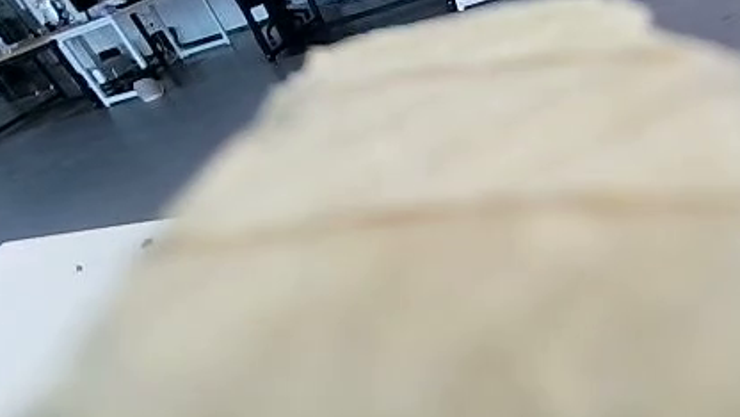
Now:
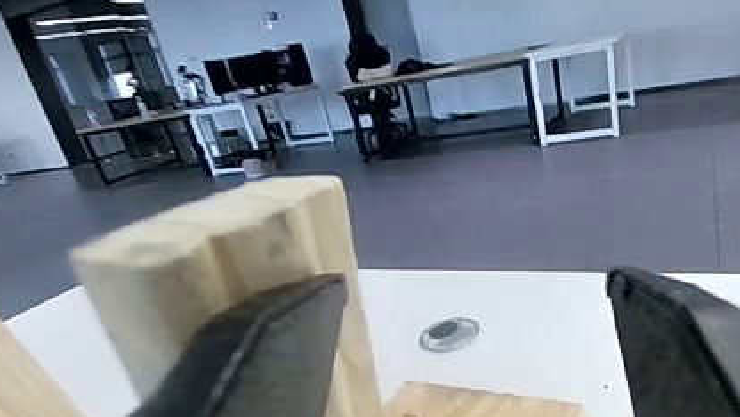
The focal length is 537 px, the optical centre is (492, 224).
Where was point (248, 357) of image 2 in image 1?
on the gripper
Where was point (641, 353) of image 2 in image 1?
on the gripper
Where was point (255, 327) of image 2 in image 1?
on the gripper
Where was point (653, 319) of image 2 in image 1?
on the gripper
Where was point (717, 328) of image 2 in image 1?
on the gripper
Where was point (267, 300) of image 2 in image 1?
on the gripper
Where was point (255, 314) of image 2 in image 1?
on the gripper
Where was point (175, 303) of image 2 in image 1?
out of view
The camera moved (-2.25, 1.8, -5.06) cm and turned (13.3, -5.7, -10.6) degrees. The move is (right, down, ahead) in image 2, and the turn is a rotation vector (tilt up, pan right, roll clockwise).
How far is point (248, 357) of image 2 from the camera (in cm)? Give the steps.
Same point in image 1: it moves with the camera, so can't triangulate
Depth by eye ≈ 6.7 cm
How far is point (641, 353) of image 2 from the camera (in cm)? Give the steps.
Same point in image 1: it moves with the camera, so can't triangulate
Depth by eye ≈ 8.6 cm
